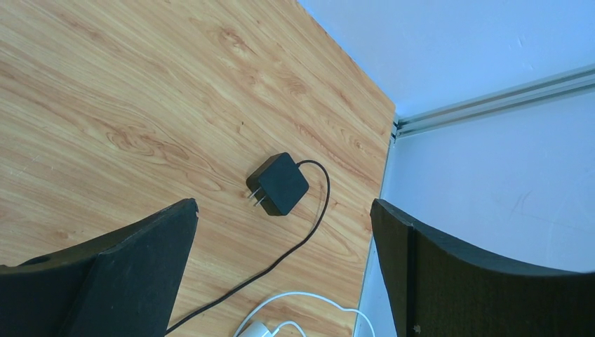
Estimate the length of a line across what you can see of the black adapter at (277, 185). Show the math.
Actual size ≈ 6.7 cm
Endpoints: (259, 166), (295, 204)
Size in pixels = sqrt((295 - 259)^2 + (204 - 166)^2) = 52 px
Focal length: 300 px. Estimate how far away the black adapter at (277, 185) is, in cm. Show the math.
Depth = focal length * actual size / size in pixels = 300 * 6.7 / 52 = 38.7 cm
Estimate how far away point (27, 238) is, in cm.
24.4
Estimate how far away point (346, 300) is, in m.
0.47
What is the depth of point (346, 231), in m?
0.49
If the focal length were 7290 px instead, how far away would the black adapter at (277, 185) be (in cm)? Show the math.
Depth = focal length * actual size / size in pixels = 7290 * 6.7 / 52 = 939.3 cm
